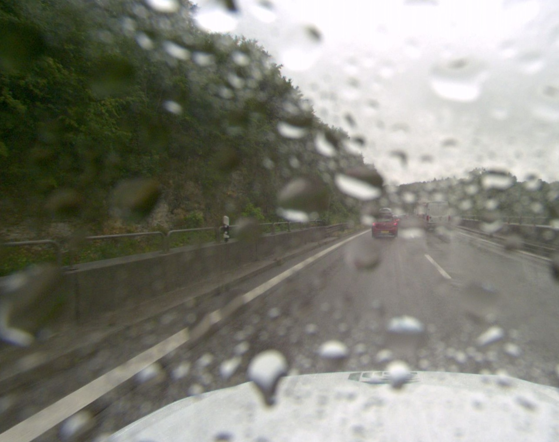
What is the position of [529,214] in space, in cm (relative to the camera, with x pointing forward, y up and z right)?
(5208, 89, 3425)

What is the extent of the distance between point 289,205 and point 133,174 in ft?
42.5

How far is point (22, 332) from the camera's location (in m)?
5.35

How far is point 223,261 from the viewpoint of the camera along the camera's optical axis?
11.1m

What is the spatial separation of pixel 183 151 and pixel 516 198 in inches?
2022

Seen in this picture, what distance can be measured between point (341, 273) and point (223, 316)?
474 centimetres

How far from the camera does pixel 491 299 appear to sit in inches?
261

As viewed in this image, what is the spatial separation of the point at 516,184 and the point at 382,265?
1741 inches

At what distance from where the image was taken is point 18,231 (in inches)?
868

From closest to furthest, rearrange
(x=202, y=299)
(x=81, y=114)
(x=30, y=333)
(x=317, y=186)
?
(x=30, y=333) → (x=202, y=299) → (x=81, y=114) → (x=317, y=186)

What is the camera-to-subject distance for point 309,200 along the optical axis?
4083 cm

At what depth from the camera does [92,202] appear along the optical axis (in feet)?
76.9

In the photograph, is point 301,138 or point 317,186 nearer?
point 317,186

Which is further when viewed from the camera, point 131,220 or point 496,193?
point 496,193

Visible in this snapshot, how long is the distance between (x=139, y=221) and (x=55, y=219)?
3.75 m

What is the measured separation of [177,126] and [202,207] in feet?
21.6

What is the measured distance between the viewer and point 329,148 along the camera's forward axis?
2367 inches

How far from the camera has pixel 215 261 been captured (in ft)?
34.5

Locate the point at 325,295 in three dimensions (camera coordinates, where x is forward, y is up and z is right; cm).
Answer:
(805, -139, 93)

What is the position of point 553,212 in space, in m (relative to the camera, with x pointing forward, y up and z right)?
(52.15, 1.15, 38.10)

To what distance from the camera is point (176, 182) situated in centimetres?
2873

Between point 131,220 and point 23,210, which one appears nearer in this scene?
point 23,210

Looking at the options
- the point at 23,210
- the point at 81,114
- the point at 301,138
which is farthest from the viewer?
the point at 301,138
